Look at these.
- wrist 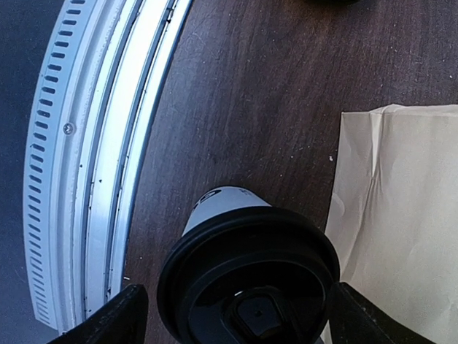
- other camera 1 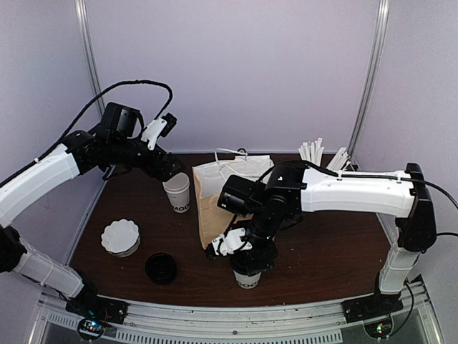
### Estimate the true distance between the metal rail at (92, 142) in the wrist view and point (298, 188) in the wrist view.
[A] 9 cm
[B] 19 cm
[B] 19 cm

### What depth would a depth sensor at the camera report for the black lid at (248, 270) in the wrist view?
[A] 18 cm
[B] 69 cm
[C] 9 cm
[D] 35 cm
[C] 9 cm

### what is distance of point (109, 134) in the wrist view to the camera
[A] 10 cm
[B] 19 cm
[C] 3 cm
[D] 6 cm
[B] 19 cm

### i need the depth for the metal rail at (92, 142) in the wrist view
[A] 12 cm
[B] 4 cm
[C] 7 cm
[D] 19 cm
[D] 19 cm

